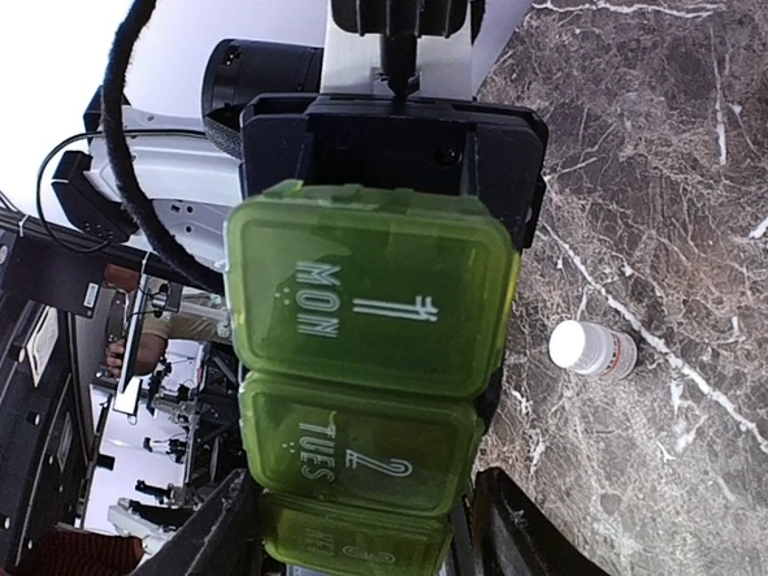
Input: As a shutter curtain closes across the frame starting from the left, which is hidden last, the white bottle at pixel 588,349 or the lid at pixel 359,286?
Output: The white bottle
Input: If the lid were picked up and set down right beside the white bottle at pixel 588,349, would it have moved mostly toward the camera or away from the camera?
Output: Away from the camera
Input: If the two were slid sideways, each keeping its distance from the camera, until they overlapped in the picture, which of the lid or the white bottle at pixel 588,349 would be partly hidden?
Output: The white bottle
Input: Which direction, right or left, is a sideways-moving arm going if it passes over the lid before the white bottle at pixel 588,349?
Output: Right
